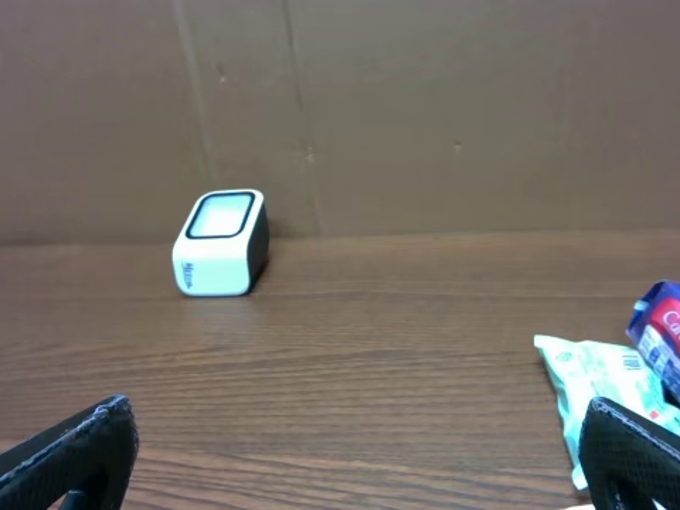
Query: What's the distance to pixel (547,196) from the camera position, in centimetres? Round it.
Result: 57 centimetres
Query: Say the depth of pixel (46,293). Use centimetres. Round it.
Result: 59 centimetres
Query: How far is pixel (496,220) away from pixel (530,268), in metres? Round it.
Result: 0.11 metres
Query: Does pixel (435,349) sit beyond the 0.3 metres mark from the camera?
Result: Yes
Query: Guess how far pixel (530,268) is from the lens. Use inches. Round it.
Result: 20 inches
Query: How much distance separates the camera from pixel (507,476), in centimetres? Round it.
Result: 28 centimetres
